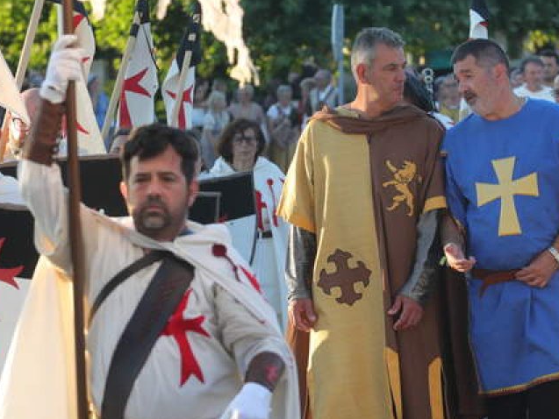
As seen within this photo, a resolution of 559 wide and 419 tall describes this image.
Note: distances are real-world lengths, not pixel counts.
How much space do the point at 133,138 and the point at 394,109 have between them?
9.65 feet

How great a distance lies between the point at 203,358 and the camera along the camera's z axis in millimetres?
5118

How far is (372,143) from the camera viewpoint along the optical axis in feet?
25.8

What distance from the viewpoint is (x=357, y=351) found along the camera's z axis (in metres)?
7.88

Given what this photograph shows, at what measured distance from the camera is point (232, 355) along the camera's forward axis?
5186 mm

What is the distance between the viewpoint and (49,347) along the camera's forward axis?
522 centimetres

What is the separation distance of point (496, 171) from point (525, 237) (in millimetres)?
282

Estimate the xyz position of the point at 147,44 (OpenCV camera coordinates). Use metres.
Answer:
(-0.76, -0.95, 11.67)

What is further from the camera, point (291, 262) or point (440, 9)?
point (440, 9)

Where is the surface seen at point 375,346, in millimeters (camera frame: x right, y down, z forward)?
(373, 536, 7873)

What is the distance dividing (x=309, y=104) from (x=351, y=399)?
1865 centimetres

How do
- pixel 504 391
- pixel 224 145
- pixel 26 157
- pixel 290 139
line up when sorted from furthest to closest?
1. pixel 290 139
2. pixel 224 145
3. pixel 504 391
4. pixel 26 157

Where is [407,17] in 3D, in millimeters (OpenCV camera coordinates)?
(1877, -2823, 29585)

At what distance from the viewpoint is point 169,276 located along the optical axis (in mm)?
5104

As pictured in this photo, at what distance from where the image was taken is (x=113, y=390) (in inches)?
199

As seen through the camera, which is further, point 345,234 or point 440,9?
point 440,9

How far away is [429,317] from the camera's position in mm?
7889

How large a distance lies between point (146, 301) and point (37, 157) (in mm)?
455

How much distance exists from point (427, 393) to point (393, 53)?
52.3 inches

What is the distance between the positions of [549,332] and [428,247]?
22.4 inches

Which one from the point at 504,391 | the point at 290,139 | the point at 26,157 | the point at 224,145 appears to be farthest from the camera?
the point at 290,139

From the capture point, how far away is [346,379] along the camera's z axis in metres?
7.88

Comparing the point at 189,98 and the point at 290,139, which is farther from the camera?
the point at 290,139
